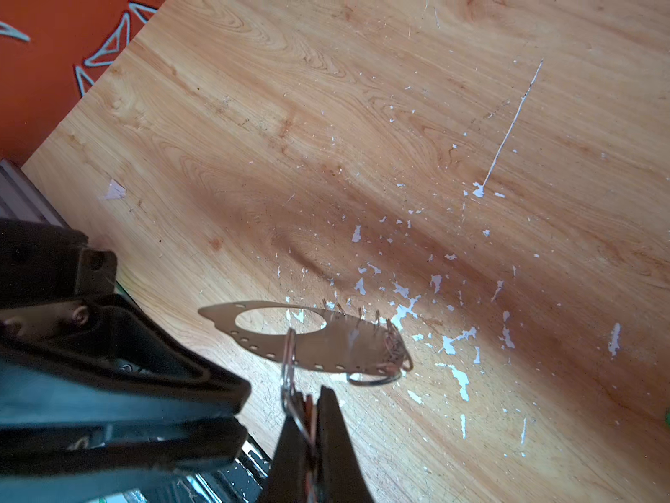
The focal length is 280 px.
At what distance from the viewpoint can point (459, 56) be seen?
363 mm

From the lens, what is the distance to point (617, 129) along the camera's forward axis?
0.33m

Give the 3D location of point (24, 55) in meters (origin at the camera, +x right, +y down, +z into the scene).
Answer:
(-0.458, -0.268, 0.373)

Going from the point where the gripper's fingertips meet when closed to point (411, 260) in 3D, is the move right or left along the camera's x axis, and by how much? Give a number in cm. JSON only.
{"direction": "right", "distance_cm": 8.8}

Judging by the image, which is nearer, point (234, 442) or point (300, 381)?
point (234, 442)

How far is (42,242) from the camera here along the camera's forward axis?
0.10 metres

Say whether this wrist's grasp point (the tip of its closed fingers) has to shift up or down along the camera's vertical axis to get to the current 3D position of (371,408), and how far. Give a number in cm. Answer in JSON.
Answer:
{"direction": "down", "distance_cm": 9.8}

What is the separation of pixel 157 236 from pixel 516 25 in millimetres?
522

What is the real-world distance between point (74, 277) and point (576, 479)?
39.2 cm

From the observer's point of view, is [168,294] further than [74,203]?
No

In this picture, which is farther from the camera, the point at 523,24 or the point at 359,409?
the point at 523,24

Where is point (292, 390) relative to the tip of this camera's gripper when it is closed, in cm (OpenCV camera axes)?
(-0.9, -0.2, 0.6)

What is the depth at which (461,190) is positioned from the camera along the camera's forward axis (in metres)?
0.33

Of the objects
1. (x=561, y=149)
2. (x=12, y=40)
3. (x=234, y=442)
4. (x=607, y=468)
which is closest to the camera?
(x=234, y=442)

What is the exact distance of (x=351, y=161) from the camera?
0.35m

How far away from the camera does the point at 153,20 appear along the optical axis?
0.44 m

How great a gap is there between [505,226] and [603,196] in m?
0.10

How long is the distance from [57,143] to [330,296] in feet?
1.58

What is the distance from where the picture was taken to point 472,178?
1.079 ft

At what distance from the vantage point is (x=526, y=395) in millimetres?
280

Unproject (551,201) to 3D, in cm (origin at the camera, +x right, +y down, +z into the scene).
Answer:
(22.7, -4.9, 31.6)

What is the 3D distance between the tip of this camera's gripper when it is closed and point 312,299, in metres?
0.22

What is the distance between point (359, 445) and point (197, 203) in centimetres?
32.2

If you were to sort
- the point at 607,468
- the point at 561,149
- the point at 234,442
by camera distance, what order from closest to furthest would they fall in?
1. the point at 234,442
2. the point at 607,468
3. the point at 561,149

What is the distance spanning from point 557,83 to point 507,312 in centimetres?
25.8

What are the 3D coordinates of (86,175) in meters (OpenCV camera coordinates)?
(-0.367, -0.105, 0.385)

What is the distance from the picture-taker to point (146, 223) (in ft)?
1.18
